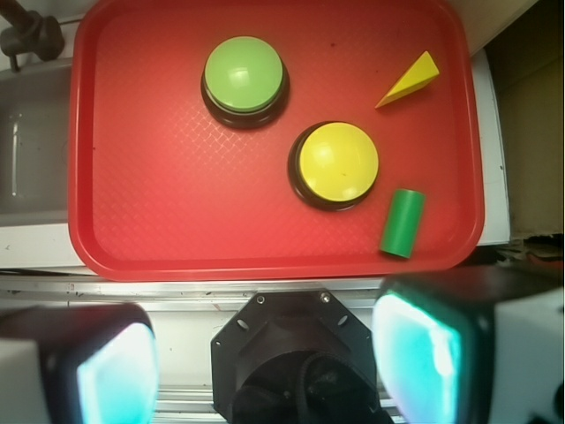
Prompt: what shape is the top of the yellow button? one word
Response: round

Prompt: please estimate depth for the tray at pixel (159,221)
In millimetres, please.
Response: Around 286 mm.

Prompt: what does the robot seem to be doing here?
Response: handling buttons and blocks on a tray

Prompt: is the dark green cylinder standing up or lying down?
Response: lying on its side

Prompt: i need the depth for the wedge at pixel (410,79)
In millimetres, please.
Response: Around 271 mm.

